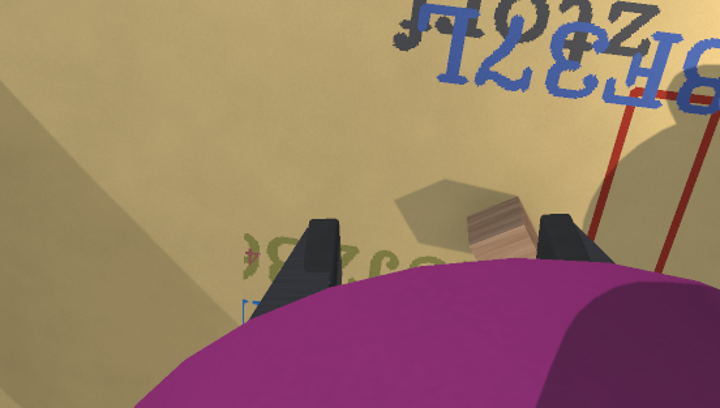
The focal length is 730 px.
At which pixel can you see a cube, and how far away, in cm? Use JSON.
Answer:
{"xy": [502, 232], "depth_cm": 24.6}

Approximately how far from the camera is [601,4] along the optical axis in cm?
22.5

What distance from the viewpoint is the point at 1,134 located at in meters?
0.268

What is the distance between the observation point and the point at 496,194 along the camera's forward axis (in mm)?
262

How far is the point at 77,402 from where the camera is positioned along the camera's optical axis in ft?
1.097

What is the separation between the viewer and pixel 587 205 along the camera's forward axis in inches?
10.25

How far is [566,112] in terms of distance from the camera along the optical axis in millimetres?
244

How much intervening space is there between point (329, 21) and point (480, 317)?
0.650ft

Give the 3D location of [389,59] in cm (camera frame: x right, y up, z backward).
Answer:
(1.0, 4.8, -24.0)

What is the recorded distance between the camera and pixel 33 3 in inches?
9.54

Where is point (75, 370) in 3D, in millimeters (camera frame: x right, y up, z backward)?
(-127, -74, -325)

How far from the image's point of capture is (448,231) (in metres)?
0.271
